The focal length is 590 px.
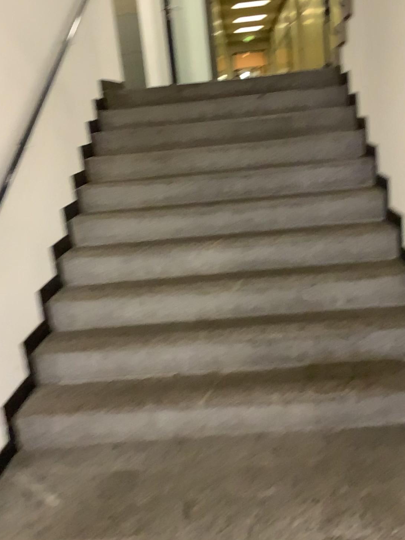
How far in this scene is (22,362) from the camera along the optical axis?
2.84 meters

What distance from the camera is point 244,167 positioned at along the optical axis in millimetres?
3962

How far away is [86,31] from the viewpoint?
4457 millimetres

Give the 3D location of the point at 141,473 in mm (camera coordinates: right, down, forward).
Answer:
(-243, 812, 2401)

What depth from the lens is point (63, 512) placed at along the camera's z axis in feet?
7.29

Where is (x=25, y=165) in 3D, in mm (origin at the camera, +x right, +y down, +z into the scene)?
(-913, -541, 3016)

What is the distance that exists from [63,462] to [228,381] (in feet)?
2.62

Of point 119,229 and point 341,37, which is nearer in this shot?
point 119,229

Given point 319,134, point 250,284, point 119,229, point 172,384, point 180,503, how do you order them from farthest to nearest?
point 319,134
point 119,229
point 250,284
point 172,384
point 180,503

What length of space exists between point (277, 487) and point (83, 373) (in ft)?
3.64

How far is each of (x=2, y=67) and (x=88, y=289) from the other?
1.22 meters

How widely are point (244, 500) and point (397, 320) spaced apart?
1.24 metres

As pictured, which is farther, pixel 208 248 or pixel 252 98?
pixel 252 98

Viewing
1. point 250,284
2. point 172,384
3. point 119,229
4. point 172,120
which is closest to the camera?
point 172,384

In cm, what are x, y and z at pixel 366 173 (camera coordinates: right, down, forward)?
(103, -61, 364)

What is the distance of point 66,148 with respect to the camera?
3793 millimetres

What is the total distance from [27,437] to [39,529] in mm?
536

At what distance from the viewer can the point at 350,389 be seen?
2593mm

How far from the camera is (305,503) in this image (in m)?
2.12

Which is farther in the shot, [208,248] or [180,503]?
[208,248]

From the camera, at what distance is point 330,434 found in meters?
2.53

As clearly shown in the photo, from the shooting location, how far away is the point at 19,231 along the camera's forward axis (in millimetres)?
2891

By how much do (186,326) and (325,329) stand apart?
27.4 inches
